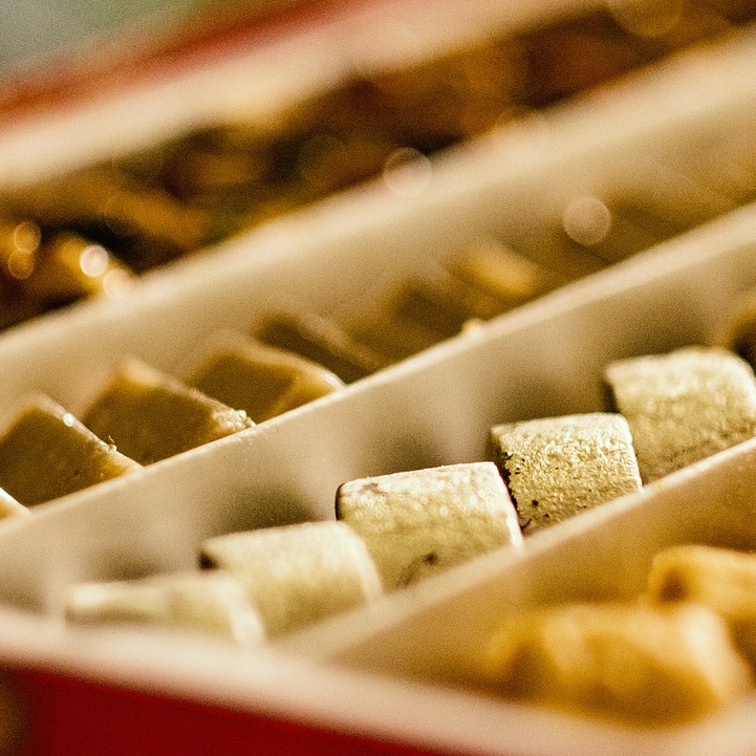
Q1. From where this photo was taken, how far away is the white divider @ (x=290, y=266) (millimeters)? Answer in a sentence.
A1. The z-distance from the camera to the white divider @ (x=290, y=266) is 378 millimeters.

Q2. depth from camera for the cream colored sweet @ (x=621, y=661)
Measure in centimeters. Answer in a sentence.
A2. The cream colored sweet @ (x=621, y=661) appears at a camera distance of 25 centimeters.

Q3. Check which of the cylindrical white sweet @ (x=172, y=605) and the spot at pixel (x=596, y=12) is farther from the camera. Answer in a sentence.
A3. Of the cylindrical white sweet @ (x=172, y=605) and the spot at pixel (x=596, y=12), the one farther from the camera is the spot at pixel (x=596, y=12).

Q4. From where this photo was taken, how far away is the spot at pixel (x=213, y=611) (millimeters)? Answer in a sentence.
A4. From the viewpoint of this photo, the spot at pixel (x=213, y=611) is 266 millimeters away.

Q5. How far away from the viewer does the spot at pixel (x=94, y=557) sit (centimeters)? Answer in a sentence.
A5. Seen from the camera, the spot at pixel (x=94, y=557) lies at a depth of 29 centimeters.

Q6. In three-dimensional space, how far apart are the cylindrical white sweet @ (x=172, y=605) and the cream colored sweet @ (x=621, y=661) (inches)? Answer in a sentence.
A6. The direct distance between the cylindrical white sweet @ (x=172, y=605) and the cream colored sweet @ (x=621, y=661) works out to 2 inches.

